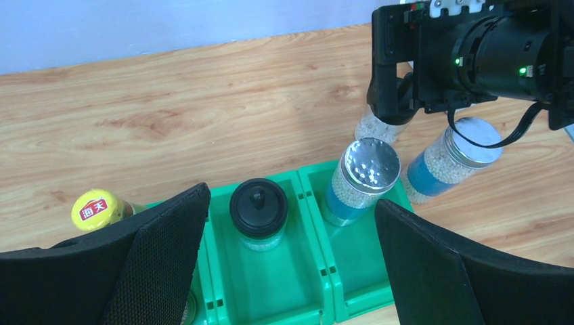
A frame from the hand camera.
The side of the gripper that the black knob lid is on is the left.
Relative to the gripper, the yellow-capped brown bottle is on the left.
From where the picture was taken, the yellow-capped brown bottle is about 212 millimeters away.
Looking through the camera, the silver-lidded shaker is about 279 millimeters away.
